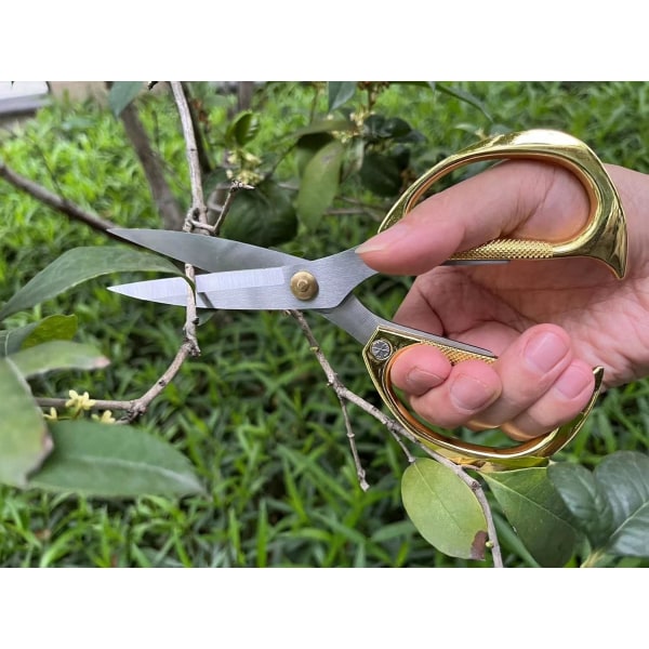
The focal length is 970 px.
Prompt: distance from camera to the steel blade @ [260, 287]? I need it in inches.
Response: Approximately 14.6 in.

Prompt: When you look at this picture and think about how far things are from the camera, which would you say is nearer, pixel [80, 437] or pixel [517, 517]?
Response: Closer: pixel [80, 437]

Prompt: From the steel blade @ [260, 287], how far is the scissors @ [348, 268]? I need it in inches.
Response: 1.4 in or so.

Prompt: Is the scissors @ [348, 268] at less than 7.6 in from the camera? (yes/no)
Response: no

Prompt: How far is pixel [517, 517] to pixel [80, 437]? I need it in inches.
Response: Straight line: 6.1 in.

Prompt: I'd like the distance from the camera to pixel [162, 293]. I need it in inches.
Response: The camera is 14.6 in from pixel [162, 293].

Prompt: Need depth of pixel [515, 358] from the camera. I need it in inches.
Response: 14.4 in.

